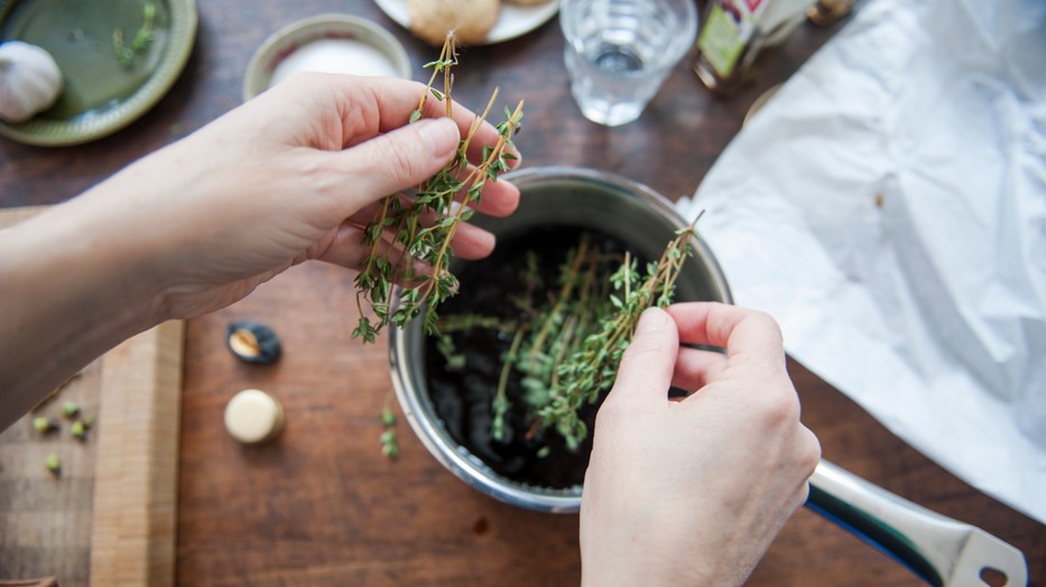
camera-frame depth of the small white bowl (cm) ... 51.6
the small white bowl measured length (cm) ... 10.0
